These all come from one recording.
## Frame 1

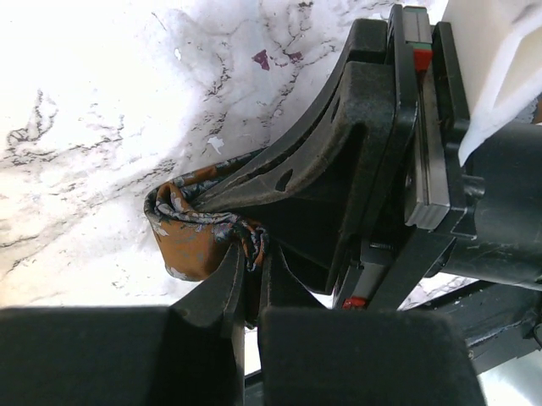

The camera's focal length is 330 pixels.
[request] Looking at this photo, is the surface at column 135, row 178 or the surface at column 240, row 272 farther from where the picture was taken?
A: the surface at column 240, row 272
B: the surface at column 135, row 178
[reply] B
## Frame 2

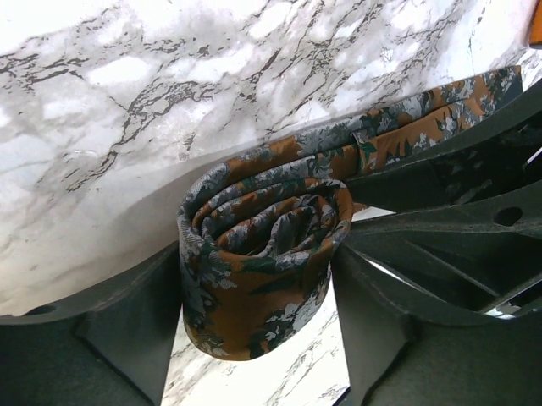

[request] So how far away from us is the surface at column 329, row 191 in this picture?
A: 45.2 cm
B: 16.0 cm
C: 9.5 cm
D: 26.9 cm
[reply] B
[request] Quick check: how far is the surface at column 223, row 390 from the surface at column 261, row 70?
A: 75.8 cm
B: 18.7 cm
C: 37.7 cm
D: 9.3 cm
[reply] B
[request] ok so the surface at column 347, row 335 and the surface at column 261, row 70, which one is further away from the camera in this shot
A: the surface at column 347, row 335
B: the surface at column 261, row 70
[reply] B
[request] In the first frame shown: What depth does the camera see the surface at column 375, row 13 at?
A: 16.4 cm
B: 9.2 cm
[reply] A
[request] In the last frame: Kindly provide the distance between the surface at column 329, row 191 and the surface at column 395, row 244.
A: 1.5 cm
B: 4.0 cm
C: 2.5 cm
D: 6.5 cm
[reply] B
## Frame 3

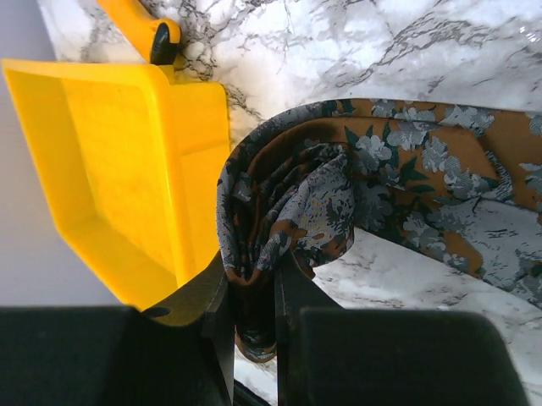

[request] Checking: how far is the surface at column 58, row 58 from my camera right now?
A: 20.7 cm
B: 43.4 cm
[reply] B
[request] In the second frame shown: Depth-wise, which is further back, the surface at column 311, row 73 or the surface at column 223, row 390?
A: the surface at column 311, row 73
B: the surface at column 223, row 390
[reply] B
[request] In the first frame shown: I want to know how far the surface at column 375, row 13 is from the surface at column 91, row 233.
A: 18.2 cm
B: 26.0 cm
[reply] A
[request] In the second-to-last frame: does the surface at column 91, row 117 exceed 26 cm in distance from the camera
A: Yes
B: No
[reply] B
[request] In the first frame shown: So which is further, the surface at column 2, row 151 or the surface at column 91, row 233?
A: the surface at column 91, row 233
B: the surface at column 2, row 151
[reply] A
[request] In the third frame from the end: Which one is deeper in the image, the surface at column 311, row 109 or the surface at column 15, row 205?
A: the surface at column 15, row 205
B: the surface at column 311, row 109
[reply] A
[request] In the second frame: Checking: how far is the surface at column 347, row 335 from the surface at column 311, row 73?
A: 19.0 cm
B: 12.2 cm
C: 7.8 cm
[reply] B
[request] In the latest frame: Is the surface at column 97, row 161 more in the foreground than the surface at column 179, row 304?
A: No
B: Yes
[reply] A
